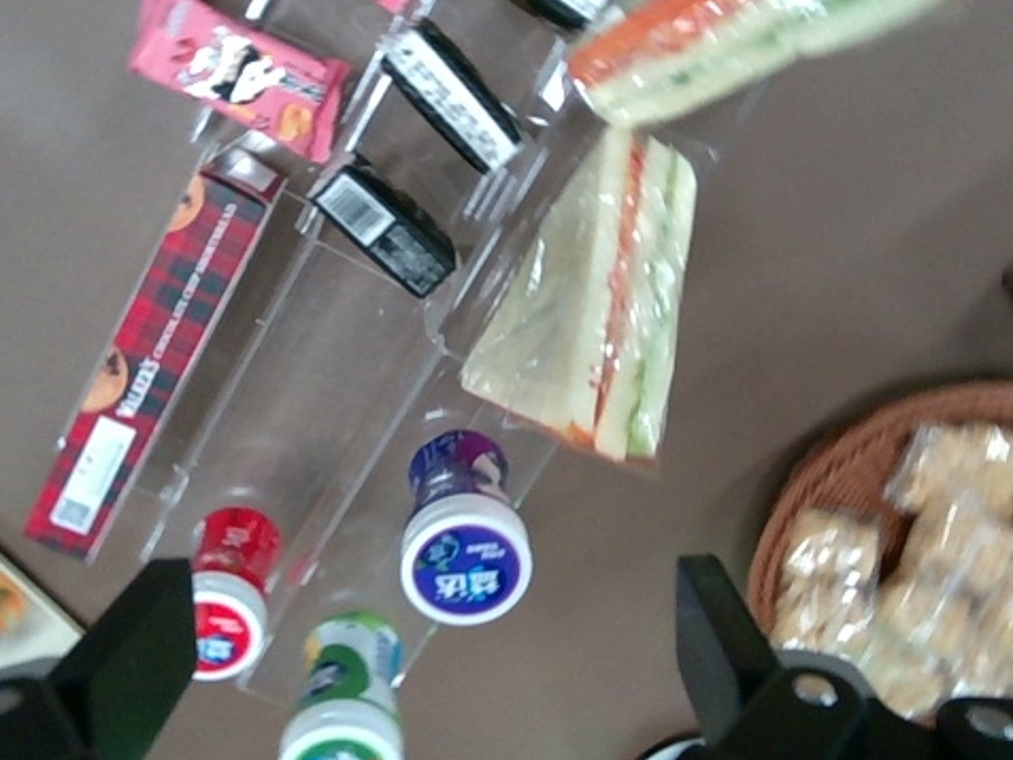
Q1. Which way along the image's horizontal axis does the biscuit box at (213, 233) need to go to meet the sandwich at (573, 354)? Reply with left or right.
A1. right

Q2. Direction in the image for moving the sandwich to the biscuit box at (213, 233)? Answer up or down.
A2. up

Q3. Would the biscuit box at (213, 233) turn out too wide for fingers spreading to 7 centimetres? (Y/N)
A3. N

